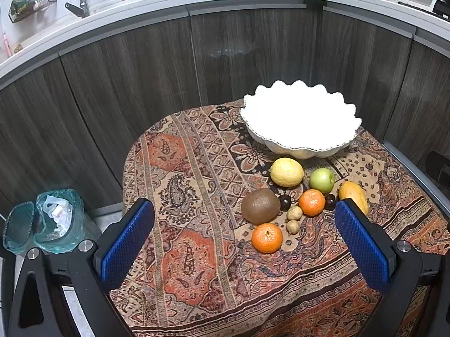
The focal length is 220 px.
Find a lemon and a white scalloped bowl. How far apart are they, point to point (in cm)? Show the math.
Lemon: at (286, 172), depth ≈ 38.7 cm
White scalloped bowl: at (301, 123), depth ≈ 55.6 cm
Offset in the image plane ≈ 12.3 cm
Depth offset = 55.6 − 38.7 = 16.9 cm
Total distance = √(offset in the image plane² + depth offset²) = √(12.3² + 16.9²) = 20.9 cm
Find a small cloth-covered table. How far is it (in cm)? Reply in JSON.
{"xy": [194, 252], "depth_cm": 31.3}
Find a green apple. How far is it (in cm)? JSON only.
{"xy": [322, 179], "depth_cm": 37.7}
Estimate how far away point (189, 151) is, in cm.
49.9
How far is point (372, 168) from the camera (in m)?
0.41
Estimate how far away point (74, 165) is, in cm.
63.2
